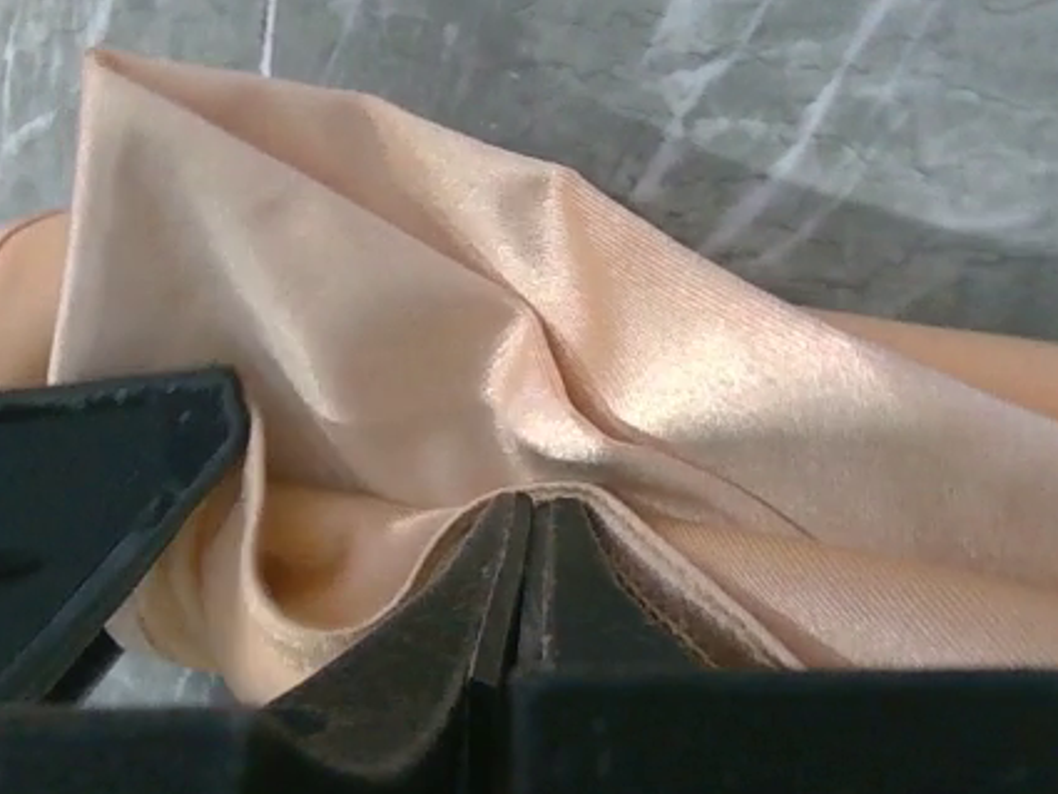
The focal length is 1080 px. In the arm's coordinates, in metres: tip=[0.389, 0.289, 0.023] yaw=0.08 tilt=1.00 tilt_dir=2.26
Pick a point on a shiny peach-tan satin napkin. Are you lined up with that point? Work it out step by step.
Shiny peach-tan satin napkin: pixel (454, 329)
Where the gripper would land if lowered straight down: (601, 503)
Gap right in the picture ≈ -0.012 m
Gap up in the picture ≈ 0.026 m
Picture right, in the arm's axes = (cos(yaw), sin(yaw)) = (cos(0.08), sin(0.08)) = (0.997, 0.080)
Picture up, in the arm's axes = (-sin(yaw), cos(yaw)) = (-0.080, 0.997)
Move = gap right × picture right + gap up × picture up = -0.012 × (0.997, 0.080) + 0.026 × (-0.080, 0.997) = (-0.014, 0.025) m
New position = tip + move = (0.389, 0.289) + (-0.014, 0.025) = (0.375, 0.314) m
Distance to move = √((-0.014)² + 0.025²) = 0.029 m
Lined up (within 0.02 m)? 0.029 ≥ 0.02, so no
